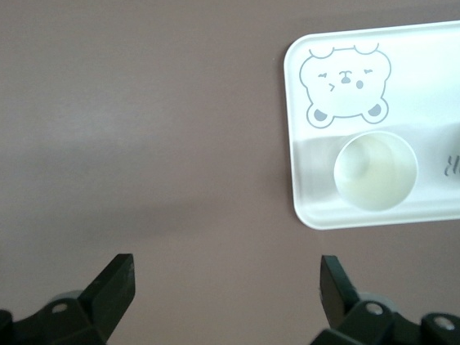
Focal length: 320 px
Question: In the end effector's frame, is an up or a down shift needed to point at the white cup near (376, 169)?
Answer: For pointing at the white cup near (376, 169), the required vertical shift in the tool frame is up.

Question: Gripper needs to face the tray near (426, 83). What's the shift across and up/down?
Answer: Needs 0.214m right and 0.123m up to point at the tray.

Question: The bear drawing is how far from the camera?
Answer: Depth: 0.358m.

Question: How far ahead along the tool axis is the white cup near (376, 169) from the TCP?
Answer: The white cup near (376, 169): 0.209m.

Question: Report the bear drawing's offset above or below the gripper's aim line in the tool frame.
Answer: Go 0.127m up.

